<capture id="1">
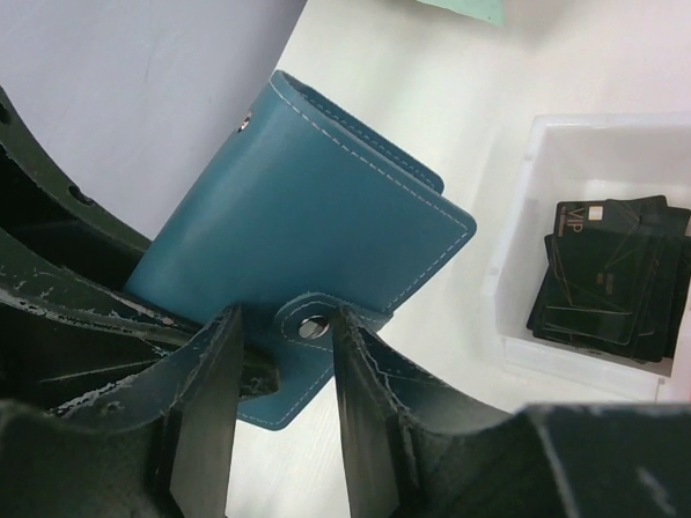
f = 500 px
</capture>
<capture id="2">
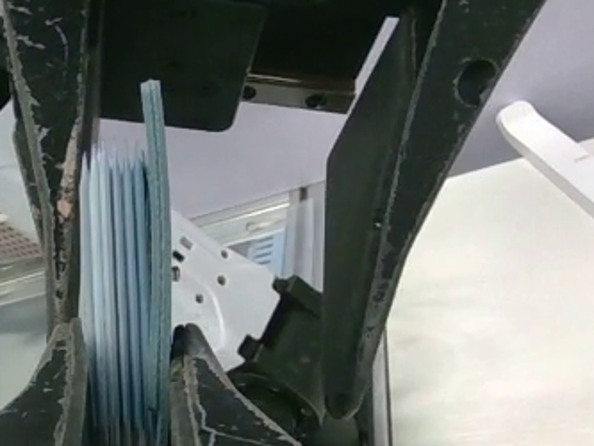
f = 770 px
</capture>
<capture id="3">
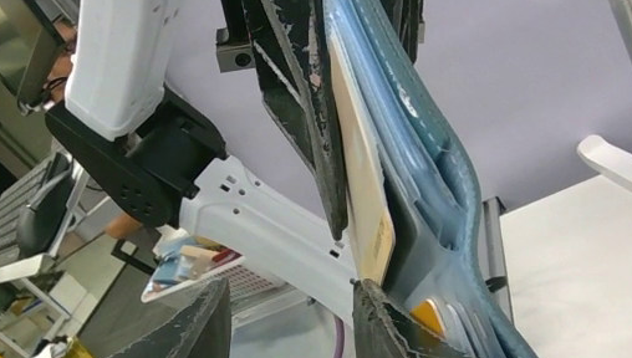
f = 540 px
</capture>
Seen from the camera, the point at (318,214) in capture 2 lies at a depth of 762 millimetres.
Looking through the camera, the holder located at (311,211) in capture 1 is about 131 millimetres away.
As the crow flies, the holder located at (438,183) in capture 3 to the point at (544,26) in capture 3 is 569 millimetres.
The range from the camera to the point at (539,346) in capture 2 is 567 millimetres.
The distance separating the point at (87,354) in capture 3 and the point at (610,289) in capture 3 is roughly 3492 millimetres.
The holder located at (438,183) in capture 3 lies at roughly 116 millimetres from the camera.
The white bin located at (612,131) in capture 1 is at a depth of 357 millimetres.
